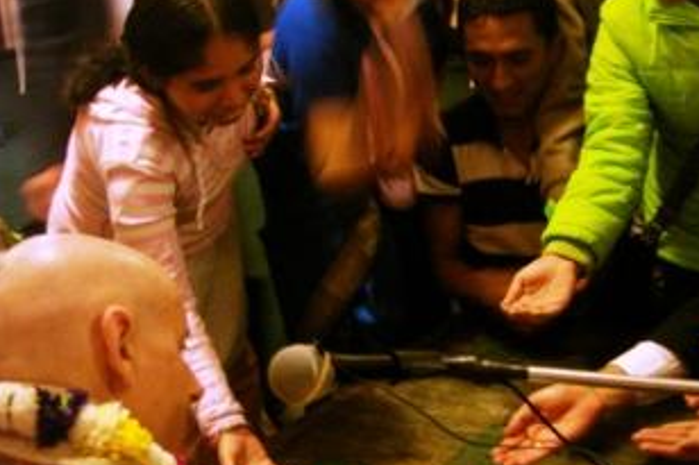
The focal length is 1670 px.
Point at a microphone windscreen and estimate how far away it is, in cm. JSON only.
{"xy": [300, 375], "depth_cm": 182.6}
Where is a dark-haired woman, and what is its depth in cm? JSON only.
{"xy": [180, 178], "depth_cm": 213.6}
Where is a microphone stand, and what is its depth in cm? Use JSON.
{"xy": [691, 389], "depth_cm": 167.5}
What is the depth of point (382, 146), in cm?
251.3
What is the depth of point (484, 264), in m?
2.567
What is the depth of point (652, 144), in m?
2.361
